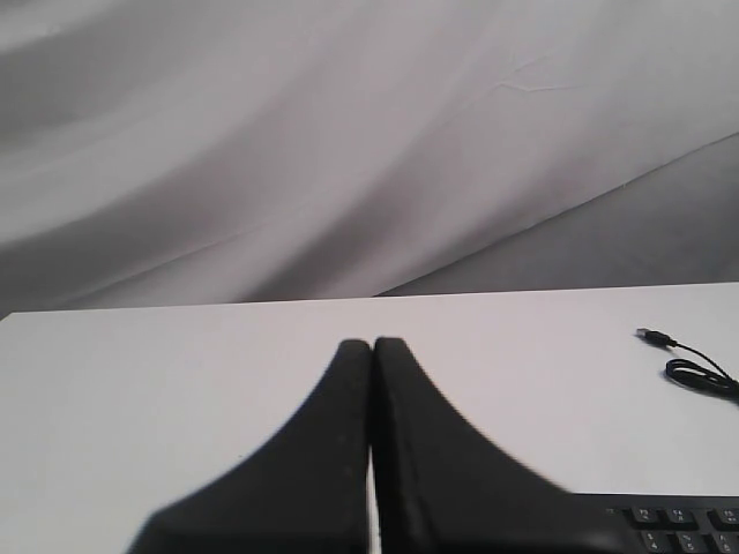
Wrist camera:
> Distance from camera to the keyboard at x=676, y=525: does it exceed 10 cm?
yes
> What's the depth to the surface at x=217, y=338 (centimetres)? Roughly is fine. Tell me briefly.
The surface at x=217, y=338 is at a depth of 52 cm.
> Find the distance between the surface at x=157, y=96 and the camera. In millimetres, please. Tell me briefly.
The surface at x=157, y=96 sits 661 mm from the camera.
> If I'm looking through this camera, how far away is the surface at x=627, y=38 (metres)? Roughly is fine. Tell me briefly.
The z-distance from the camera to the surface at x=627, y=38 is 0.62 m.
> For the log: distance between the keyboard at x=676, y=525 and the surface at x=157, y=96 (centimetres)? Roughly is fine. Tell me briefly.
distance from the keyboard at x=676, y=525 to the surface at x=157, y=96 is roughly 63 cm
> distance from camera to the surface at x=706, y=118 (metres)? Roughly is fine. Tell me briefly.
The z-distance from the camera to the surface at x=706, y=118 is 0.65 m.
